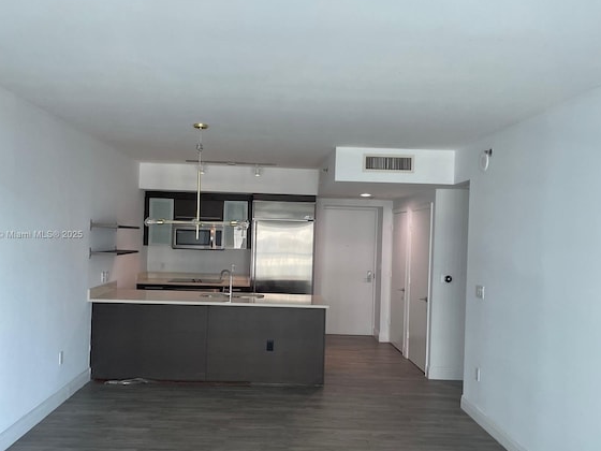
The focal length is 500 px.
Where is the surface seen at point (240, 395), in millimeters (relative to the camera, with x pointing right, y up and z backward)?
(-566, -1618, -4755)

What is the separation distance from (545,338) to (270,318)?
8.82 feet

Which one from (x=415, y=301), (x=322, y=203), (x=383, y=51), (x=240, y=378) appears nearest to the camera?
(x=383, y=51)

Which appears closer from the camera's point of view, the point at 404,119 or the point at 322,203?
the point at 404,119

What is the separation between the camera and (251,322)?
5167mm

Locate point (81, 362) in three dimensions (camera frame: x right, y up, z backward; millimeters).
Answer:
(-2119, -1321, -4798)

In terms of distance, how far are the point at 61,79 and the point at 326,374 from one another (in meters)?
4.00

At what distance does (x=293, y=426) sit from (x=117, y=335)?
2.15 meters

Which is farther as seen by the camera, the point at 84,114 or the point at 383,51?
the point at 84,114

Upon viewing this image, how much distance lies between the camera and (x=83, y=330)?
190 inches

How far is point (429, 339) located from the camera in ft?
18.3

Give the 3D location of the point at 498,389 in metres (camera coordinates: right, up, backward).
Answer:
(1.53, -1.26, -3.90)

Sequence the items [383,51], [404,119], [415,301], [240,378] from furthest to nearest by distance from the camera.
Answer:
[415,301] > [240,378] > [404,119] > [383,51]

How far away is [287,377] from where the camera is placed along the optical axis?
5164 millimetres

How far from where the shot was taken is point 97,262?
5.13 meters

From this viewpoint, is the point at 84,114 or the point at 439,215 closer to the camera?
the point at 84,114

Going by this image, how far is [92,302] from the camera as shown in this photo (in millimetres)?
5005

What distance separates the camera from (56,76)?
290 cm

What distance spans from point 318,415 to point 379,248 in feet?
12.2

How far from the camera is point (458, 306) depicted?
5522 mm

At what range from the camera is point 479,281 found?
4.35 meters

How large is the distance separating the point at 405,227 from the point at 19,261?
15.3 ft

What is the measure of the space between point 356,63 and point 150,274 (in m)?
5.43
